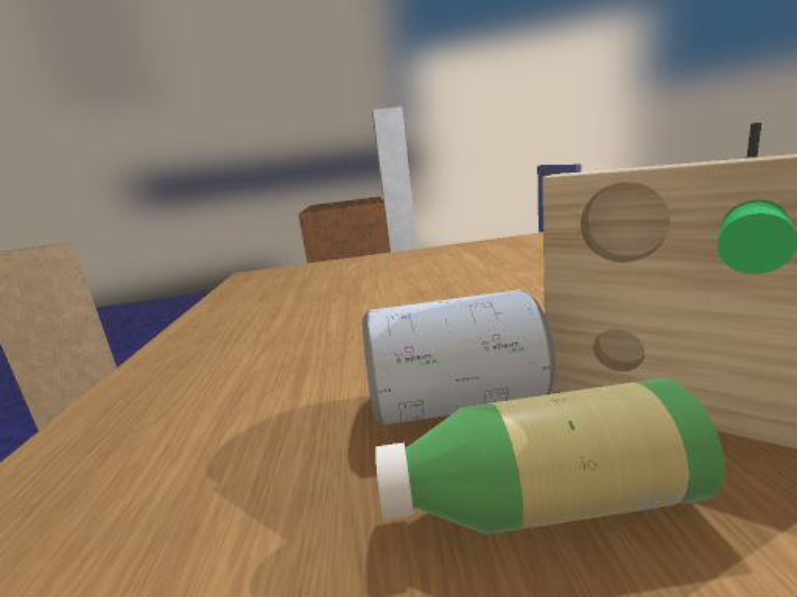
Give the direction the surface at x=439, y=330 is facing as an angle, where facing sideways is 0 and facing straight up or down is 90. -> About 51°
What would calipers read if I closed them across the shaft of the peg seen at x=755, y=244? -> About 2.5 cm
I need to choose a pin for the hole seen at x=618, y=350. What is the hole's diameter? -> About 2.8 cm
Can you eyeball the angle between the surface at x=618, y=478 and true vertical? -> About 14°
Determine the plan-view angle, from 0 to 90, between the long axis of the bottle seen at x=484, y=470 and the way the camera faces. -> About 88°
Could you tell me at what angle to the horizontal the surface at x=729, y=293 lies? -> About 90°
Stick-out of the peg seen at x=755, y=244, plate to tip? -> About 3.8 cm
